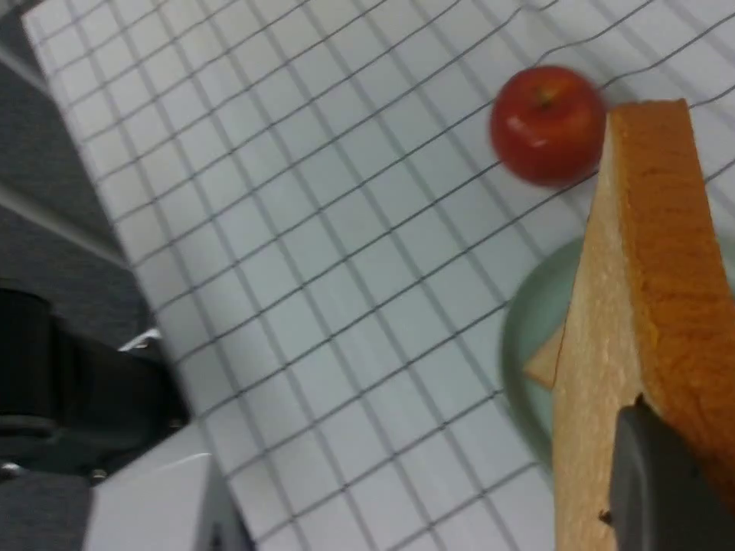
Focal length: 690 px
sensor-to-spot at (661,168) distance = 13 centimeters
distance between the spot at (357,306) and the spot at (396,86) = 19 centimeters
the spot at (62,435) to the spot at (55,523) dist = 120 centimeters
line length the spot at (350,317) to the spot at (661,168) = 38 centimeters
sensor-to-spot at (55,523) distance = 147 centimeters
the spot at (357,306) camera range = 51 centimeters
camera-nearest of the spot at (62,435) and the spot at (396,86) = the spot at (62,435)
